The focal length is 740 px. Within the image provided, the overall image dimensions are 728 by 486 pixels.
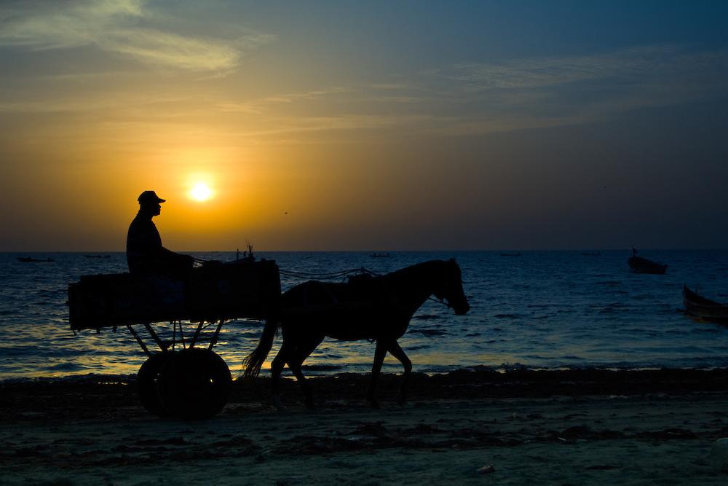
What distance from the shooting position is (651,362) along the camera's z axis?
20297 millimetres

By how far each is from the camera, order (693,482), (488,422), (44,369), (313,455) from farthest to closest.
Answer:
(44,369)
(488,422)
(313,455)
(693,482)

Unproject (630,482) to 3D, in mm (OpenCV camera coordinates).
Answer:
(2424, 2176, 6688)

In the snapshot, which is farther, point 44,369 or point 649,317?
point 649,317

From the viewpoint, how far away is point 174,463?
7633mm

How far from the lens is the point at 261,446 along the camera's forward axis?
28.0 ft

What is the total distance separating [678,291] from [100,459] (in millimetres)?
60824

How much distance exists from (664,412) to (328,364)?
397 inches

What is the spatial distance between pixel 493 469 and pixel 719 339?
72.7 feet

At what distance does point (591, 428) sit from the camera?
31.1ft

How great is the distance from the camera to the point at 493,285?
71.9m

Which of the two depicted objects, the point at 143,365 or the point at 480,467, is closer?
the point at 480,467

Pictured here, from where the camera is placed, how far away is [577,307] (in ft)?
139

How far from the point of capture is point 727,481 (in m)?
6.66

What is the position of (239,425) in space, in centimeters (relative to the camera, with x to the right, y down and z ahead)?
(-171, 252, 1013)

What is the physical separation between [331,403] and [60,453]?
527 centimetres

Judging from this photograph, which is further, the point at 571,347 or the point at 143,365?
the point at 571,347

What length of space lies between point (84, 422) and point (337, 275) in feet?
17.4

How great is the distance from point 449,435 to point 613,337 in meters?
19.4

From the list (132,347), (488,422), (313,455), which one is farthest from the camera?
(132,347)

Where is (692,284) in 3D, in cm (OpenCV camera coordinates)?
(3402, 429, 7619)

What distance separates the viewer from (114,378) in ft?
54.5

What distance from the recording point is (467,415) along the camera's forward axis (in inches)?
429
